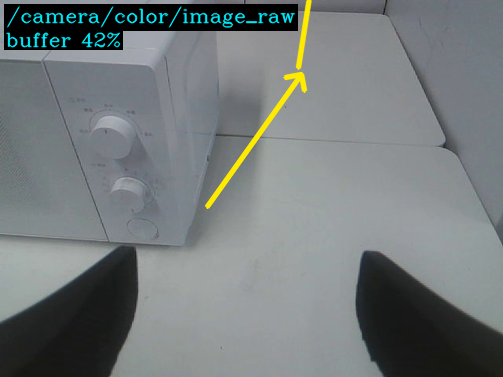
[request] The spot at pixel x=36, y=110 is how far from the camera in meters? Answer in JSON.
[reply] {"answer_m": 0.351}
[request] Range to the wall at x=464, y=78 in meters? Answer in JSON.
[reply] {"answer_m": 0.610}
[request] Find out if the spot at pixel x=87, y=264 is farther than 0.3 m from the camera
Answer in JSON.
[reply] {"answer": true}
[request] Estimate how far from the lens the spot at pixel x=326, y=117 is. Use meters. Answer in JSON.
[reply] {"answer_m": 0.687}
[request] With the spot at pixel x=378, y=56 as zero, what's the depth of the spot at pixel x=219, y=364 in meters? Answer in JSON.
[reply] {"answer_m": -0.462}
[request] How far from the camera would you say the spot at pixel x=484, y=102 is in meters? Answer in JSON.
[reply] {"answer_m": 0.554}
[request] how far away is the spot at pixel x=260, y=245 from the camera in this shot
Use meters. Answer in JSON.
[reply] {"answer_m": 0.485}
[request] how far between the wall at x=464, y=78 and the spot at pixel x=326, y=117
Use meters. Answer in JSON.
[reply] {"answer_m": 0.218}
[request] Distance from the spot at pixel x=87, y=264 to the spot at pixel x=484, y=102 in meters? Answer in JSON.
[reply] {"answer_m": 0.564}
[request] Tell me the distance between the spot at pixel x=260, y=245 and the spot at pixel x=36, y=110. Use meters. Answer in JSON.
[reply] {"answer_m": 0.282}
